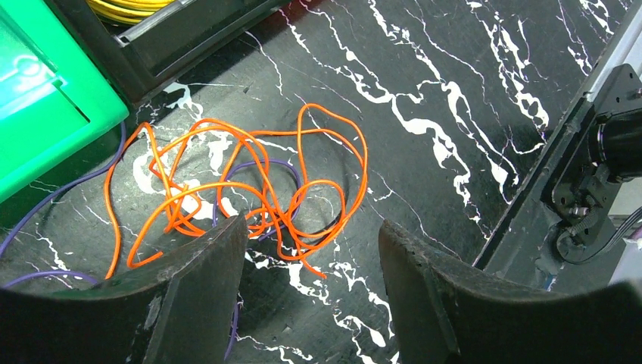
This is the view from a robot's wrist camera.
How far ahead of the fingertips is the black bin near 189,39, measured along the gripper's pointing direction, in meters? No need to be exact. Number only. 0.07
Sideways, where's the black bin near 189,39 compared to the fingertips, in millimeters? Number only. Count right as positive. -56
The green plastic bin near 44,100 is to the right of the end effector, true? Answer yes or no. No
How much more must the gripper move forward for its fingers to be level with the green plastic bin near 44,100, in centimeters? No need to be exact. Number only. 2
